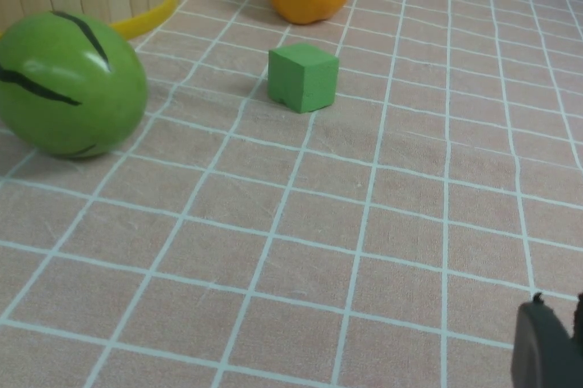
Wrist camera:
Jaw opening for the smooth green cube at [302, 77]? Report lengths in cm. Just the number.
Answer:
4.8
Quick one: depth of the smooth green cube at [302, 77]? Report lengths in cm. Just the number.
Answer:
34.0
